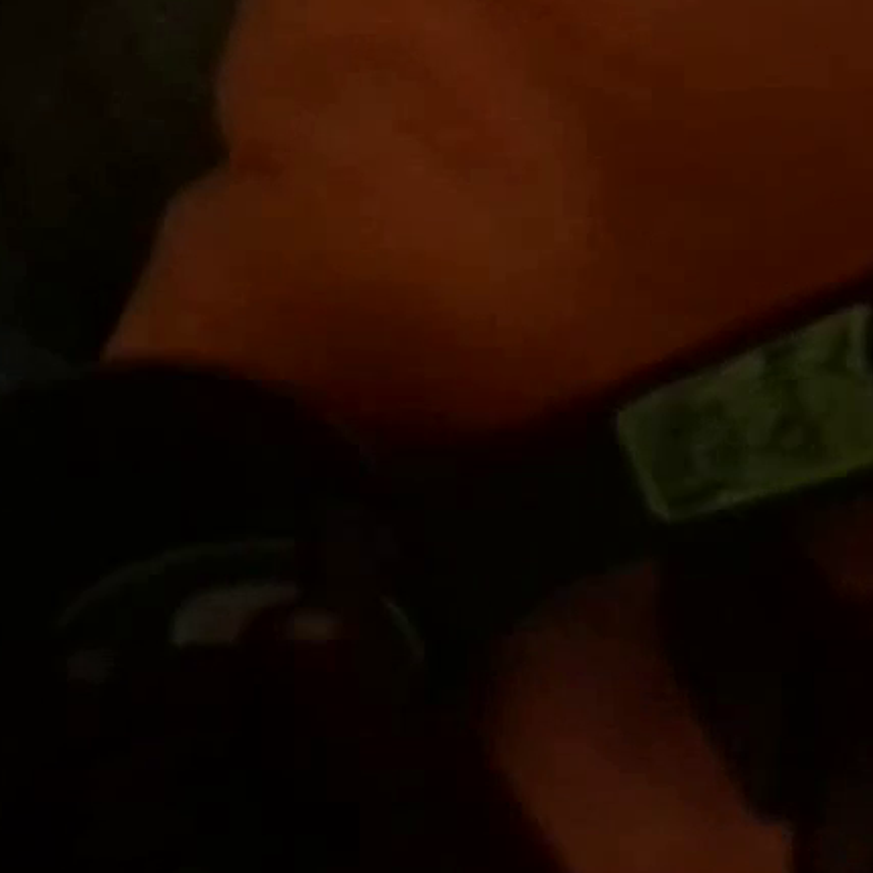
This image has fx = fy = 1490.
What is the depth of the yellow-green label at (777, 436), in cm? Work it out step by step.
True span ~ 1.4 cm
Endpoints: (743, 354), (800, 489)
Apparent span = sqrt((800 - 743)**2 + (489 - 354)**2) = 147 px
Distance = focal length * true span / apparent span = 1490 * 1.4 / 147 = 14.2 cm
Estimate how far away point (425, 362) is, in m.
0.180
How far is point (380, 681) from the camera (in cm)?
11.8
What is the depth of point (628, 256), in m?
0.165
